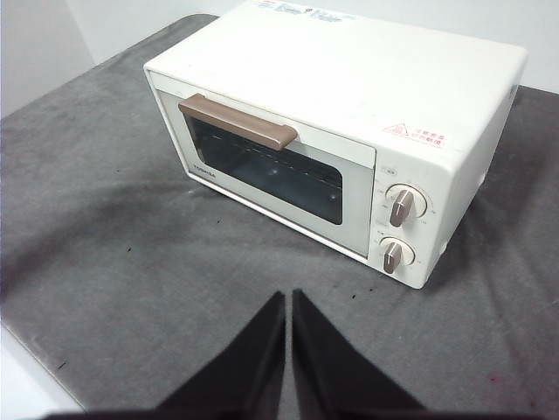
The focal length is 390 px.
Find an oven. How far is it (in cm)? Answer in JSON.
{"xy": [341, 131], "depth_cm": 34.1}
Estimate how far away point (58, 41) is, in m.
1.312
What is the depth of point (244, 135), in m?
0.386
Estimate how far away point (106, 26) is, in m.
1.242
